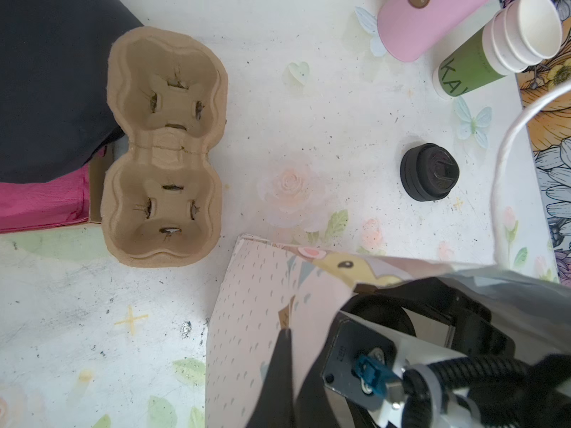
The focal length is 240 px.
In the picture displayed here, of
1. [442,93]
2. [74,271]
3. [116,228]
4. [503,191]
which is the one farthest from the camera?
[503,191]

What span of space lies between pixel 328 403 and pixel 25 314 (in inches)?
13.29

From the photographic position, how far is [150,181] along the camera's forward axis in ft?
0.875

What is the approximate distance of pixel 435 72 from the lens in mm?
426

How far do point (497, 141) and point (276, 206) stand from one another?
0.490 m

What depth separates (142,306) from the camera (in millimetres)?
284

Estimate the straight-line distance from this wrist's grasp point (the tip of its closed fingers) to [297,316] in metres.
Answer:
0.010

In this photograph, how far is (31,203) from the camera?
0.748 ft

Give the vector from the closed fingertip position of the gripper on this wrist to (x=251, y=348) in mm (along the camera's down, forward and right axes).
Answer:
(27, 51, -22)

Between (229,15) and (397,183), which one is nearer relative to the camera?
(229,15)

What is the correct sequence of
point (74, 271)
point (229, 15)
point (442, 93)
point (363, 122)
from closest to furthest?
point (74, 271) → point (229, 15) → point (363, 122) → point (442, 93)

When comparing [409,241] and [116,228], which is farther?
[409,241]

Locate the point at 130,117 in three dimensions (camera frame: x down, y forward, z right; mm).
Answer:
(-87, 235, -149)

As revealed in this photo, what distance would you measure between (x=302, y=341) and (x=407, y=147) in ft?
1.346

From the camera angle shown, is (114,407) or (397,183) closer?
(114,407)

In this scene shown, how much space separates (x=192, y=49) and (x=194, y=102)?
0.171 feet

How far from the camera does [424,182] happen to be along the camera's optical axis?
370 millimetres

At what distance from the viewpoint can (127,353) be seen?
279 mm

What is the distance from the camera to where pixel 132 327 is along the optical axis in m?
0.281

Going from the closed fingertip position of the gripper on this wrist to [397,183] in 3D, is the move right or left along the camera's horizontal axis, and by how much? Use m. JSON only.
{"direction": "right", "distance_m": 0.187}

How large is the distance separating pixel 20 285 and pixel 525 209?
2.673 feet

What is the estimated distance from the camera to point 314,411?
0.198ft

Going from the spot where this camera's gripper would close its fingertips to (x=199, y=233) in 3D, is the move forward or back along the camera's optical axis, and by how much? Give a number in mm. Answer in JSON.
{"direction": "forward", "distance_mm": 169}

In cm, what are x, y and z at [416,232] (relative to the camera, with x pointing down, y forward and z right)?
(2.9, 40.4, 22.5)

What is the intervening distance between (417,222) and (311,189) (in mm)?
203

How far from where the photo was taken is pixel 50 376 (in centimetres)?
25.9

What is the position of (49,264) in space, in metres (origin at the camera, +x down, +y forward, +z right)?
(0.049, 0.262, -0.246)
